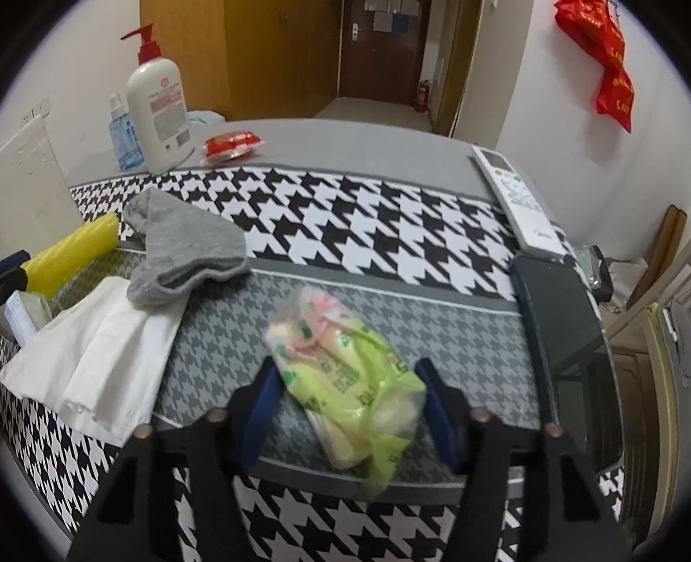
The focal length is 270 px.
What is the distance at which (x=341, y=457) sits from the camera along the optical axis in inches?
3.47

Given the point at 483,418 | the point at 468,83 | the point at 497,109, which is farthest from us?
the point at 468,83

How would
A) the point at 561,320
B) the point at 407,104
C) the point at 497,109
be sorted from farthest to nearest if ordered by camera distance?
the point at 407,104 > the point at 497,109 > the point at 561,320

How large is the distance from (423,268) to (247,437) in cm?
14.3

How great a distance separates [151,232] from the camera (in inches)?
6.25

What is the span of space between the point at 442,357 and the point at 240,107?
1557mm

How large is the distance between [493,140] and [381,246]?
1.155m

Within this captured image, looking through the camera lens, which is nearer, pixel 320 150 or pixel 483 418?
pixel 483 418

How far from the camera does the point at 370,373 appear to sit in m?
0.096

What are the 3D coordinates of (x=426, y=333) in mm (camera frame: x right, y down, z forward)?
(45, 29, 143)

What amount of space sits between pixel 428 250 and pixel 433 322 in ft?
0.191

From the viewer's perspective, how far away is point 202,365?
124 mm

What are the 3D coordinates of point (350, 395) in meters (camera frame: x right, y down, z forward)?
(0.002, 0.042, 0.094)

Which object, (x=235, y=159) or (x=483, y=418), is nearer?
(x=483, y=418)

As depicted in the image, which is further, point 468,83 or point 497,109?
point 468,83

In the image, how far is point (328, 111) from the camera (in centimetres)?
258.0

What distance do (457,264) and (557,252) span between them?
0.323ft

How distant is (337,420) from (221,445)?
4.3 cm

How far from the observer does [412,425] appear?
0.284 feet

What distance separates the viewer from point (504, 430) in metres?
0.062

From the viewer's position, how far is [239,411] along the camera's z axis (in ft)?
0.254

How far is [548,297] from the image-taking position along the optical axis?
0.148 m

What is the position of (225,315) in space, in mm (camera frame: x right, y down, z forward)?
(-70, 19, 144)
